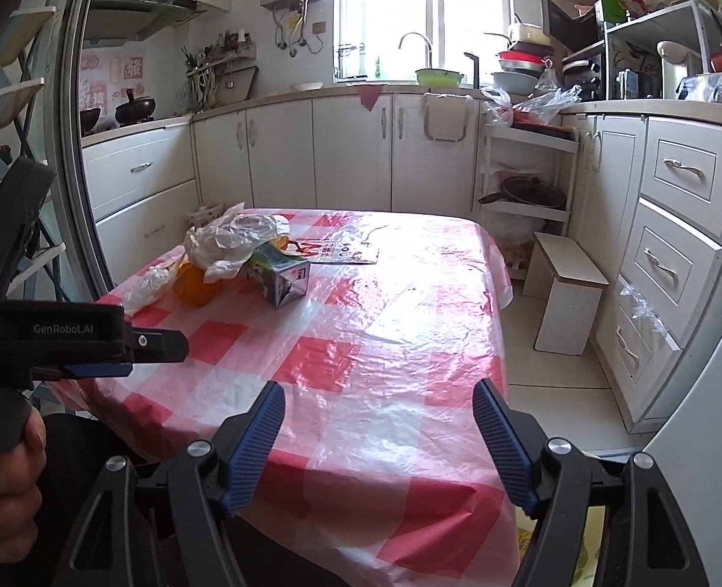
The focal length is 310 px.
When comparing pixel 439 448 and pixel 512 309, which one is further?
pixel 512 309

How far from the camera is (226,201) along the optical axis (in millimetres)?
1570

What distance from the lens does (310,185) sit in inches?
56.84

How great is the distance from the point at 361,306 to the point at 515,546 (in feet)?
0.791

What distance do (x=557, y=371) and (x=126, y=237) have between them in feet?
5.780

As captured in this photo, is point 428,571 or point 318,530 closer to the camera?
point 428,571

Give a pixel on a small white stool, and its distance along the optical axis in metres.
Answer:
(567, 296), 0.730 metres

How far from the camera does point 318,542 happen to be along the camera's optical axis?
13.2 cm

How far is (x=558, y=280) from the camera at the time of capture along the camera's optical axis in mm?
722

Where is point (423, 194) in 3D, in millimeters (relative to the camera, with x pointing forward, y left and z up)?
(1324, -272, 443)

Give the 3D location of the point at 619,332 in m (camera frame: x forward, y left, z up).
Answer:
(0.597, -0.664, -0.093)

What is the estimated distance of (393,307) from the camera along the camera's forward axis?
0.298 metres

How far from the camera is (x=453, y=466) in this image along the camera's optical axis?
14.3 centimetres

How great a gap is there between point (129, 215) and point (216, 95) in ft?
3.526

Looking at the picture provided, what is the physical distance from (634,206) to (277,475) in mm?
907

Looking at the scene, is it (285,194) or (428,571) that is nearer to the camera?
(428,571)

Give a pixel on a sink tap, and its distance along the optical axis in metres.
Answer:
(430, 55), 1.396 metres

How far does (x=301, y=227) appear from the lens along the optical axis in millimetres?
517

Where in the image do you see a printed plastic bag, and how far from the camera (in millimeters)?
(346, 249), 419 millimeters

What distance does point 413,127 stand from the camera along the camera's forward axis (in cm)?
118.5
